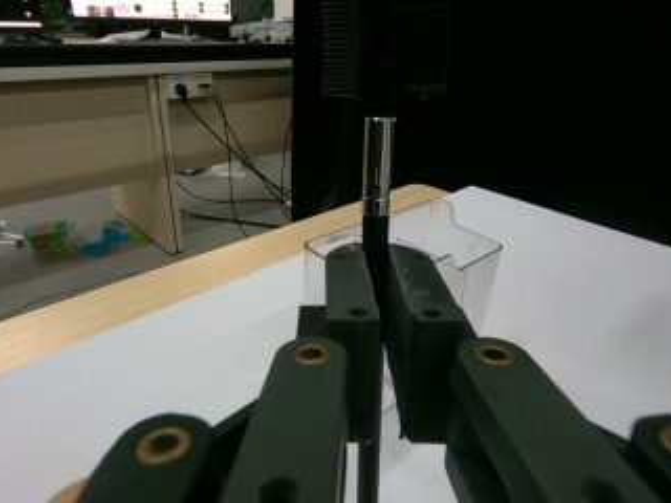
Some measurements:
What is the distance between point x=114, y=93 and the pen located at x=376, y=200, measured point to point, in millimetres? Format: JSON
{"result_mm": 1586}

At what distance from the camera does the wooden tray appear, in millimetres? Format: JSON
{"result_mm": null}

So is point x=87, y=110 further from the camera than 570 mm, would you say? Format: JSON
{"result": true}

